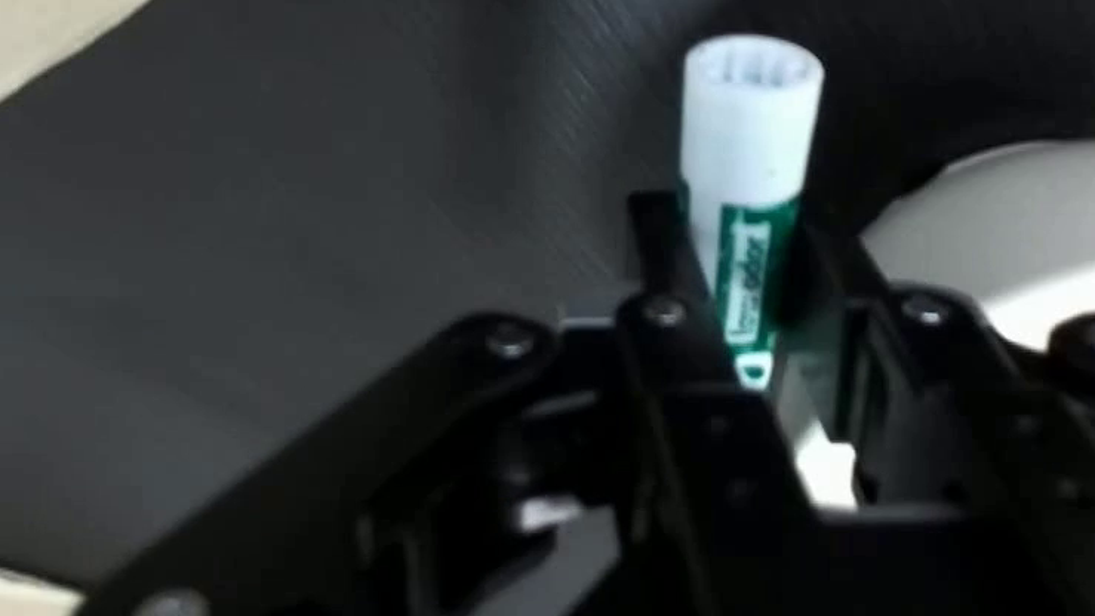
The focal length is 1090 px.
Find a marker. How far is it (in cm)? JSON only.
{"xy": [754, 77], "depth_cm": 15.3}
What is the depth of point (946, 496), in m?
0.102
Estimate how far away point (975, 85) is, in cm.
21.8
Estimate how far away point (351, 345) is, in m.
0.265
